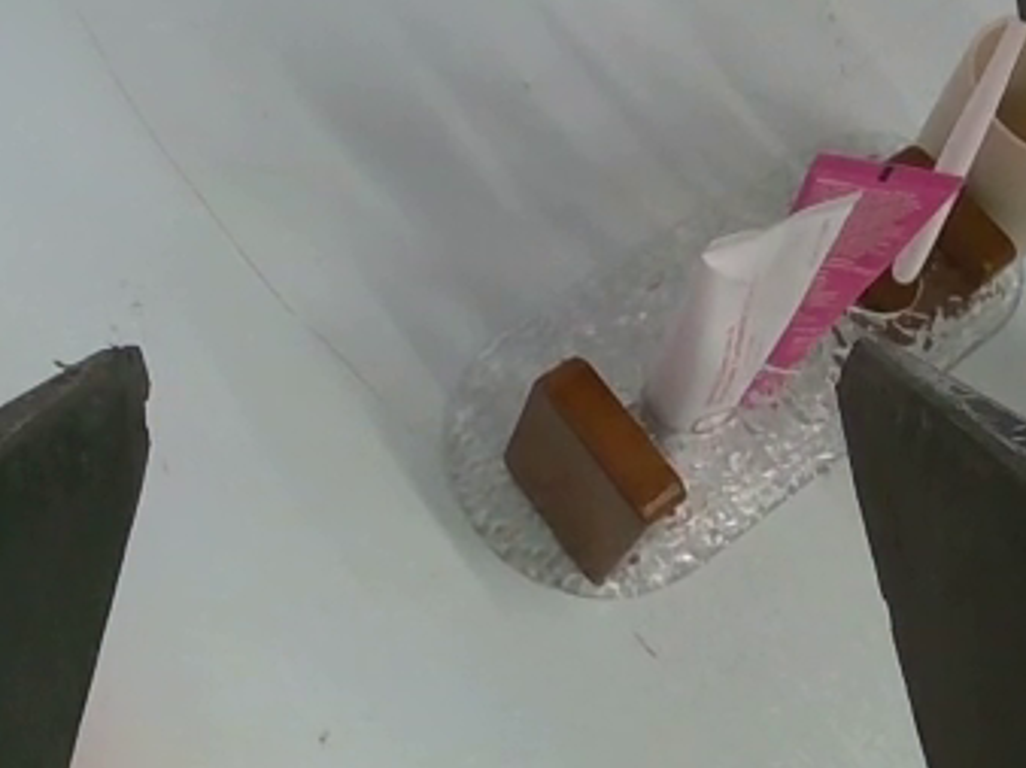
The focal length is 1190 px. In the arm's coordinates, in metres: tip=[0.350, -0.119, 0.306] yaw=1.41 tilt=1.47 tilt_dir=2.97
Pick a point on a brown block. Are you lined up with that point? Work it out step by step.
Brown block: pixel (584, 459)
Spot straight below the gripper: (396, 766)
Offset right in the image ≈ 0.053 m
Offset up in the image ≈ 0.081 m
Image right, in the arm's axes = (cos(yaw), sin(yaw)) = (cos(1.41), sin(1.41)) = (0.160, 0.987)
Image up, in the arm's axes = (-sin(yaw), cos(yaw)) = (-0.987, 0.160)
Move = offset right × image right + offset up × image up = 0.053 × (0.160, 0.987) + 0.081 × (-0.987, 0.160) = (-0.071, 0.065) m
New position = tip + move = (0.350, -0.119) + (-0.071, 0.065) = (0.279, -0.054) m
Length of the move = √((-0.071)² + 0.065²) = 0.096 m
Lined up (within 0.02 m)? 0.096 ≥ 0.02, so no
